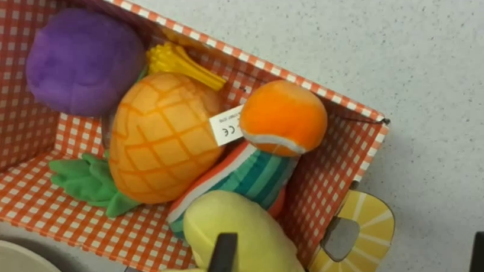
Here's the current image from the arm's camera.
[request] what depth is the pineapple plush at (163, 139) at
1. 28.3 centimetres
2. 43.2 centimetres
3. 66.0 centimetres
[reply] 1
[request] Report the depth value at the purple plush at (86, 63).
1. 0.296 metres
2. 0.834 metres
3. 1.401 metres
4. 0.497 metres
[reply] 1
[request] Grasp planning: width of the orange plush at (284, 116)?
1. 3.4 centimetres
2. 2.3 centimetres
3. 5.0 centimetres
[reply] 3
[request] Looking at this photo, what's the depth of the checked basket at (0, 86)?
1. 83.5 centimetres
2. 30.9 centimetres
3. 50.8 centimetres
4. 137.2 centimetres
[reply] 2
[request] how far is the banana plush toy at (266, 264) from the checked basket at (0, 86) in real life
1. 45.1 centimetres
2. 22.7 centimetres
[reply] 2
